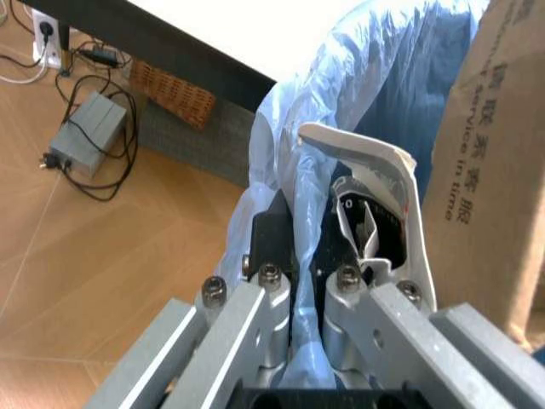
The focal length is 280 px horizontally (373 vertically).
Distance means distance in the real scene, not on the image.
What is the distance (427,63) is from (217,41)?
150mm

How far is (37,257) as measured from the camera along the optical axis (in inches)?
29.69

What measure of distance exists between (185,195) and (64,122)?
449 millimetres

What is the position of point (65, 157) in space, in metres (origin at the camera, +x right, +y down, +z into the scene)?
(-0.653, -0.116, 0.876)

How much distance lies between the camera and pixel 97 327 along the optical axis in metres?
0.75

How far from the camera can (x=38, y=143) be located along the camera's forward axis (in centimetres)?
88.9

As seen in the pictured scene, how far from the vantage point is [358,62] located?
0.12m

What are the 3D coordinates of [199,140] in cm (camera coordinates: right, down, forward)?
(-27.3, -19.2, 107.5)

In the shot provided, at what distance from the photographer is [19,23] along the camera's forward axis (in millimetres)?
1051

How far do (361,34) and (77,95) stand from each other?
1.22 m

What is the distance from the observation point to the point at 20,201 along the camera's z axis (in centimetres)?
79.3

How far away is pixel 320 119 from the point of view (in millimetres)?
108

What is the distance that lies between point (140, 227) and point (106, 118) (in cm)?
33.7

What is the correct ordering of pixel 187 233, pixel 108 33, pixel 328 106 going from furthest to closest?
pixel 187 233, pixel 108 33, pixel 328 106

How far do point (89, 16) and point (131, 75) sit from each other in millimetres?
850

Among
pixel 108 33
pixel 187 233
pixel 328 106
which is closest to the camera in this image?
pixel 328 106

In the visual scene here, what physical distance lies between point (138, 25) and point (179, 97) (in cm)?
84.6

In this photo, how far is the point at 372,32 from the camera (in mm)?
127

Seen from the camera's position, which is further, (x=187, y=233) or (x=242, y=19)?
(x=187, y=233)

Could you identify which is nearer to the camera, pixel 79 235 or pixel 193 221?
pixel 79 235

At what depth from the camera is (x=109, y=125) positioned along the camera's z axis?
98.4 cm

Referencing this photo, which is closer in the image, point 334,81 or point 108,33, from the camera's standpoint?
point 334,81

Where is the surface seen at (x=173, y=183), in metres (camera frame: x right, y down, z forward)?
(-0.372, -0.064, 1.063)
